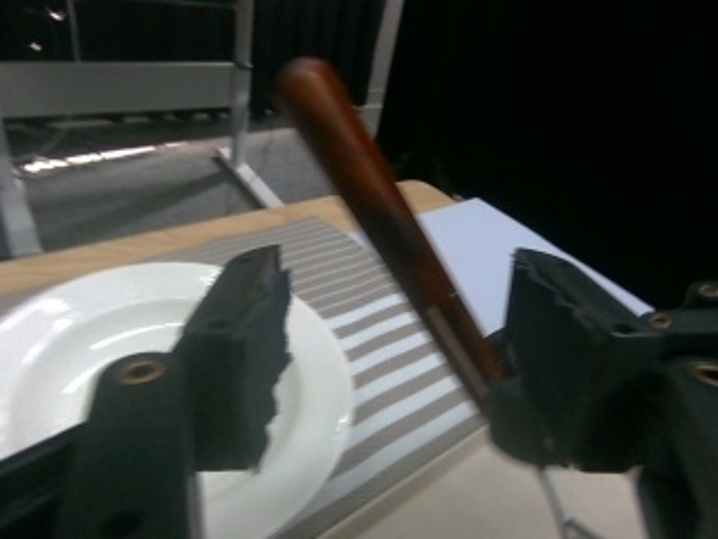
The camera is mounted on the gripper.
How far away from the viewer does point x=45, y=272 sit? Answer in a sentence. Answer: The depth is 39.6cm.
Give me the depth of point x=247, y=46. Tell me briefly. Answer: Roughly 161.2cm.
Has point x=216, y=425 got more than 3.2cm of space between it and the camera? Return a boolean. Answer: True
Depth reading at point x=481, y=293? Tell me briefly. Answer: Estimated at 45.3cm.
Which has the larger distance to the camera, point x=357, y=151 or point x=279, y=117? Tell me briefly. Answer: Point x=279, y=117, by depth.
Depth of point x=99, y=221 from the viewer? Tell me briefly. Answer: Close to 146.7cm.
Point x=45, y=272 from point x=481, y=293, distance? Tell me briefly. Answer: ~37.6cm
